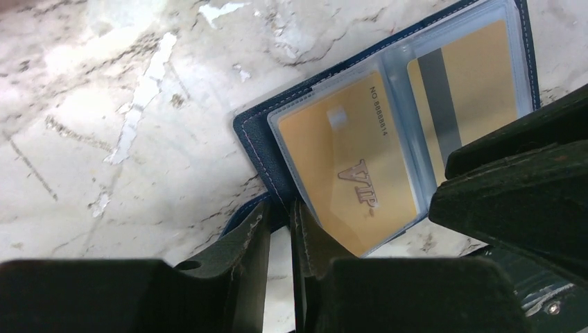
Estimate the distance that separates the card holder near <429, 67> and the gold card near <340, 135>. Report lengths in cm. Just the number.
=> 5.5
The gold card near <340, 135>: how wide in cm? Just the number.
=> 5.3
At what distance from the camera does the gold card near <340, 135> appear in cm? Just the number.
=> 14.5
